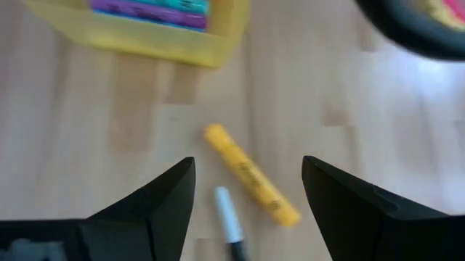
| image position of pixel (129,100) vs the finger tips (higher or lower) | Higher. |
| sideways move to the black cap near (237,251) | Left: 5 millimeters. |
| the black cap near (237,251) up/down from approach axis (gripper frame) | Down: 116 millimeters. |
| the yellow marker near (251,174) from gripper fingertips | 114 millimeters. |
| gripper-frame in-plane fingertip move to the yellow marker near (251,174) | Right: 8 millimeters; down: 61 millimeters. |
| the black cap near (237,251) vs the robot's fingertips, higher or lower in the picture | Lower. |
